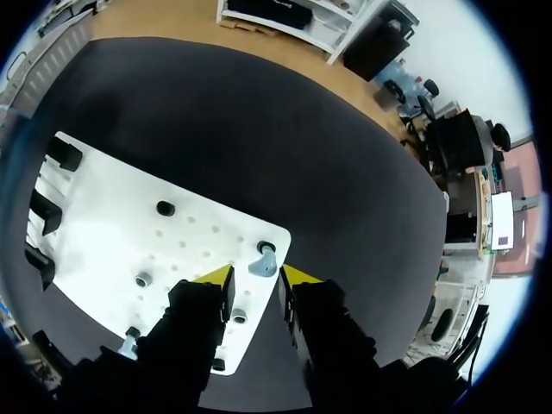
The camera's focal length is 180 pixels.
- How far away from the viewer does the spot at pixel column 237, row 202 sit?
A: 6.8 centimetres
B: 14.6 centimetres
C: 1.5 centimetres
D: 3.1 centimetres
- B
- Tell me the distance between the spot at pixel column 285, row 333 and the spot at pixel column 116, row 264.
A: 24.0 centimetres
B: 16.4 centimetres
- B
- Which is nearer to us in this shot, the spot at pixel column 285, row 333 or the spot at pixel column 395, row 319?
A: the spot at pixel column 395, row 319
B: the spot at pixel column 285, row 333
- B
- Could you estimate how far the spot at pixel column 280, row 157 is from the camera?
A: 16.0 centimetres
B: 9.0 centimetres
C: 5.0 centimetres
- A
